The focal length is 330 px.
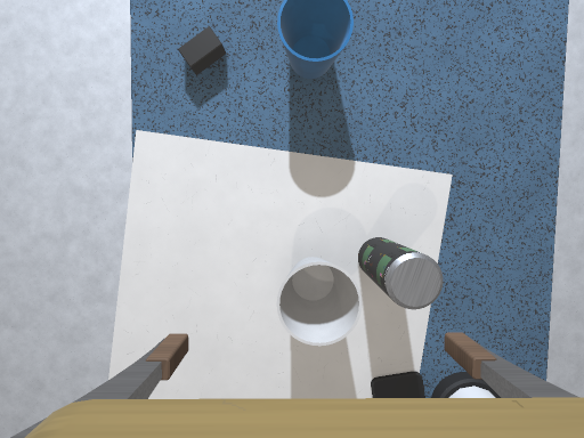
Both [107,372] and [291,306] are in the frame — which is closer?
[291,306]

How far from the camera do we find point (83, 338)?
1.395 metres

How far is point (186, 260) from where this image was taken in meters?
0.433

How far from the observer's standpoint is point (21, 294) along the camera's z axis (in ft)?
4.539

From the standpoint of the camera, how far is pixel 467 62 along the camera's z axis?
41.9cm

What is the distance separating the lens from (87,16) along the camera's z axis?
4.330ft

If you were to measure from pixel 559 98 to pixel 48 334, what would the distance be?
179.9 cm

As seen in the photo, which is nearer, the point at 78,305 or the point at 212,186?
the point at 212,186

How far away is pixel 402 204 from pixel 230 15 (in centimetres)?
32.4

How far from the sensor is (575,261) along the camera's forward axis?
4.530 ft

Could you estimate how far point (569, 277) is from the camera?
1.385 m

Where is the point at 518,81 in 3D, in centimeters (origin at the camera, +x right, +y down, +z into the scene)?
(28.9, -17.5, 42.1)

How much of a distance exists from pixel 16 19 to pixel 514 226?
6.033 feet

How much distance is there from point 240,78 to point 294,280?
0.268 metres

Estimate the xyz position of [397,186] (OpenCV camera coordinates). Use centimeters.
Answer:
(13.7, -4.2, 42.8)

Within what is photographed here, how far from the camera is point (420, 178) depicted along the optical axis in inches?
16.82

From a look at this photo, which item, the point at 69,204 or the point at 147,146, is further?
the point at 69,204
